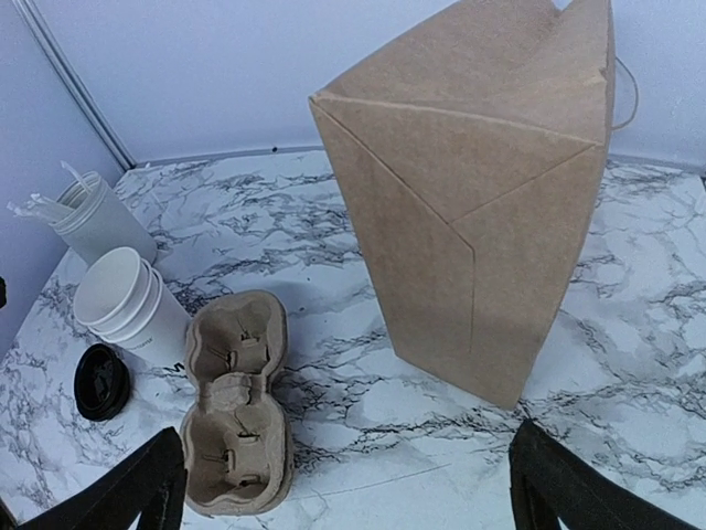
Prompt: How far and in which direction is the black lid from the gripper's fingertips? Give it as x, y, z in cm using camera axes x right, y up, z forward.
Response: (-30.2, -9.5, 29.9)

